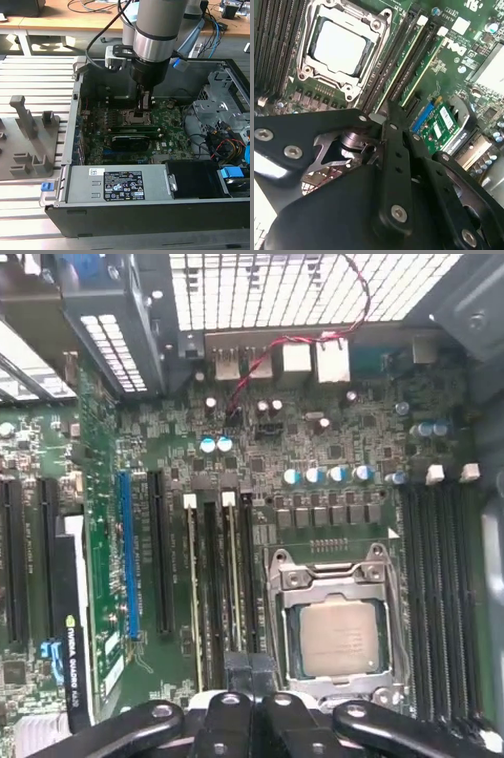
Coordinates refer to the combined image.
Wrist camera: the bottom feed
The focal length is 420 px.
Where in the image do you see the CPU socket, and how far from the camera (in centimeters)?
[336, 635], 23.4 centimeters

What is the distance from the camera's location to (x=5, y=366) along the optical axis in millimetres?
178

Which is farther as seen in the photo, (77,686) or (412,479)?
(412,479)

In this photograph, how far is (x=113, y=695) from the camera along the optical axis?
18.6cm

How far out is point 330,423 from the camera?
24.4 cm

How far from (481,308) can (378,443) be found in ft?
0.280

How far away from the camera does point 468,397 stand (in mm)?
255

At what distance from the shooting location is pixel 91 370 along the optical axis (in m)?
0.176

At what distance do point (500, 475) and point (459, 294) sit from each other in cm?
10.2

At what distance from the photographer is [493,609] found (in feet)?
0.810

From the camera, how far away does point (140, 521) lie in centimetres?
23.2

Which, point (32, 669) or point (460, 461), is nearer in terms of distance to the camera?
point (32, 669)

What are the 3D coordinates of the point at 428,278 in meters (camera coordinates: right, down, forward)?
(0.071, -0.092, 0.174)

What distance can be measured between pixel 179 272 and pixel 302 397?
0.364 ft

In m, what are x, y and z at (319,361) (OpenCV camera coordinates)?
(0.034, -0.074, 0.216)

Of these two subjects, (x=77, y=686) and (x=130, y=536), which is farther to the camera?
(x=130, y=536)

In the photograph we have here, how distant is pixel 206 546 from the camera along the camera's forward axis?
0.231m

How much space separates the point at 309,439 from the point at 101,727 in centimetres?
18.8
